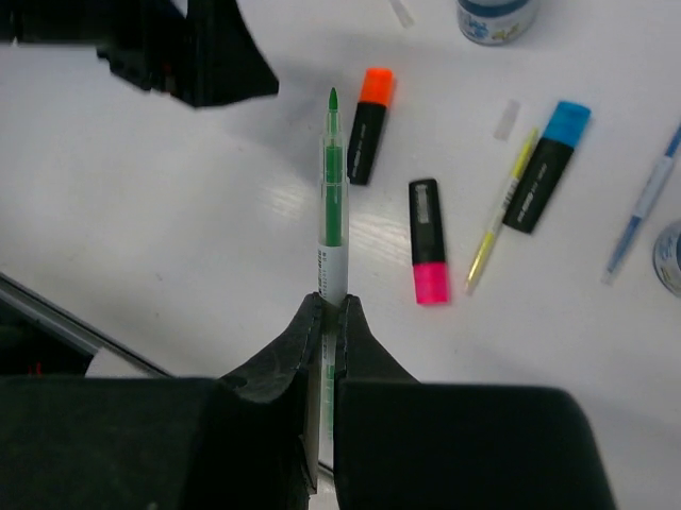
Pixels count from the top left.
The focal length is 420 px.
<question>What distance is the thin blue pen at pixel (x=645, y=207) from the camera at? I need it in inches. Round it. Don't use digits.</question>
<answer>Twelve inches.</answer>
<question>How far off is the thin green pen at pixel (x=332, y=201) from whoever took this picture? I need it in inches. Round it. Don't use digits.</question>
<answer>Five inches.</answer>
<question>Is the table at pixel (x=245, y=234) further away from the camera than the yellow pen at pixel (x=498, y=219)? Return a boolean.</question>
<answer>True</answer>
